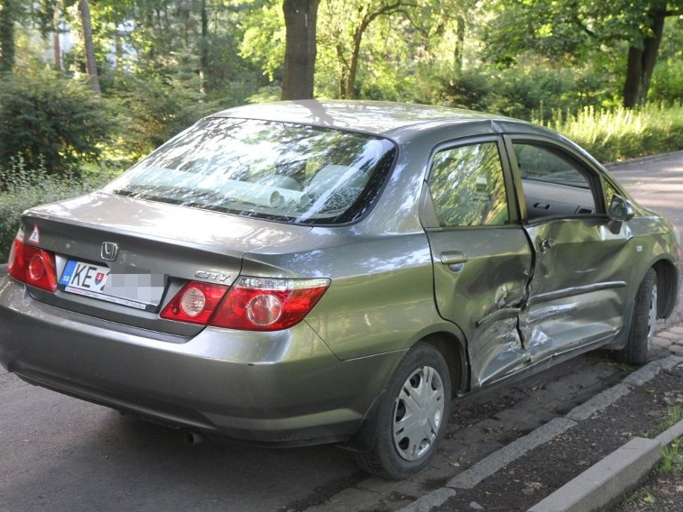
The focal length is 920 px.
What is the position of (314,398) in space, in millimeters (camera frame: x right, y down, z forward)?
(-110, 581, 3734)

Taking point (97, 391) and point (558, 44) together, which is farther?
point (558, 44)

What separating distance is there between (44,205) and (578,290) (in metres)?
3.09

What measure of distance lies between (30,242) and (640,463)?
117 inches

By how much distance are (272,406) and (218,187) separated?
1.25 metres

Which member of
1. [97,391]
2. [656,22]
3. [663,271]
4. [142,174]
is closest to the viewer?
[97,391]

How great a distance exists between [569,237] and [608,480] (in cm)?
178

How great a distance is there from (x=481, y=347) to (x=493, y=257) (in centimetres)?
46

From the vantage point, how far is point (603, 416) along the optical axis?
17.9 feet

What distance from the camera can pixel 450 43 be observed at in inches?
1243

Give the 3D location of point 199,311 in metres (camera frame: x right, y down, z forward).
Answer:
(-0.56, 0.22, 3.65)

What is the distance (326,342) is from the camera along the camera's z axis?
3705mm

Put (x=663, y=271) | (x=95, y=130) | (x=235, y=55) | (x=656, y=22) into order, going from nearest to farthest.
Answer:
(x=663, y=271)
(x=95, y=130)
(x=656, y=22)
(x=235, y=55)

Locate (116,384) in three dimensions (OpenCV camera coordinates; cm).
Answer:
(-93, 53, 380)

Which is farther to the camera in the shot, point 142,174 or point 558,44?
point 558,44

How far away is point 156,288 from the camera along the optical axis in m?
3.73

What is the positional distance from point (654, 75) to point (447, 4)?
14380 mm

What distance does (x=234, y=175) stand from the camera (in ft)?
14.7

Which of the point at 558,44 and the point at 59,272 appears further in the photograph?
the point at 558,44

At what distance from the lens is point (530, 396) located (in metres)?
5.87

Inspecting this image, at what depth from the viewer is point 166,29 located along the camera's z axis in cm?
5294

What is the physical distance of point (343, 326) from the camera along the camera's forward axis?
377cm

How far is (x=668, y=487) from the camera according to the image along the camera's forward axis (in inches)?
168
